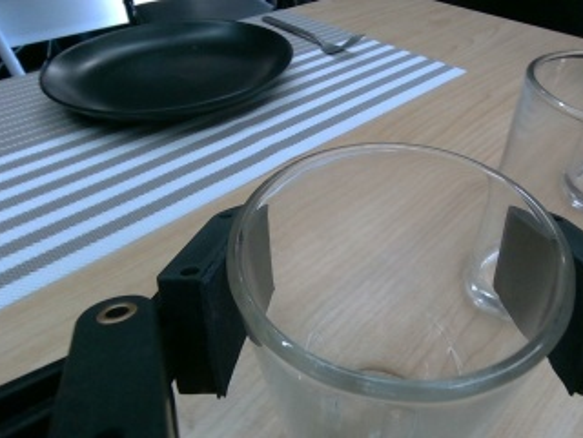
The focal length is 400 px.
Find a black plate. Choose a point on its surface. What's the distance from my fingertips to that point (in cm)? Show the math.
Where the fingertips would meet: pixel (381, 245), depth: about 11.4 cm
Black plate: pixel (168, 62), depth: about 38.9 cm
Forward = object depth - fingertip depth = 38.9 - 11.4 = 27.5 cm
Right of the fingertips: about -18.7 cm
Down from the fingertips: about -16.2 cm
Straight-line distance = sqrt(forward^2 + right^2 + down^2) = sqrt(27.5^2 + (-18.7)^2 + (-16.2)^2) = 37.0 cm
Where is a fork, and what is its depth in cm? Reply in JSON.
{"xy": [303, 33], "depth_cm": 47.3}
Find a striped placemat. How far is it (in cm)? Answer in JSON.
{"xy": [99, 174], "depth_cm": 27.2}
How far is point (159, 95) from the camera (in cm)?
34.3
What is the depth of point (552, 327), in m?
0.067
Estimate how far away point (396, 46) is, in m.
0.452
